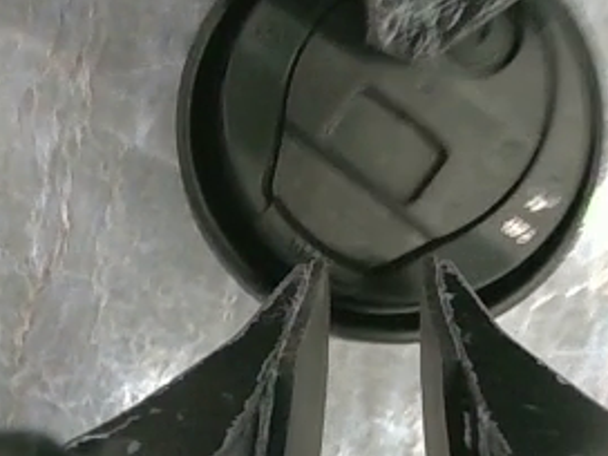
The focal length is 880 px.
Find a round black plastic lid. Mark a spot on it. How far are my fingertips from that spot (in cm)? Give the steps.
Where the fingertips would meet: pixel (371, 283), depth ≈ 14.9 cm
Round black plastic lid: pixel (340, 153), depth ≈ 16.4 cm
Forward = object depth - fingertip depth = 16.4 - 14.9 = 1.5 cm
Right of the fingertips ≈ -0.6 cm
Down from the fingertips ≈ -2.2 cm
Total distance = √(forward² + right² + down²) = √(1.5² + (-0.6)² + (-2.2)²) = 2.7 cm
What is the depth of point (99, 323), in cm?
25.9
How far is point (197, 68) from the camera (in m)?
0.168
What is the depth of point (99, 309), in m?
0.259
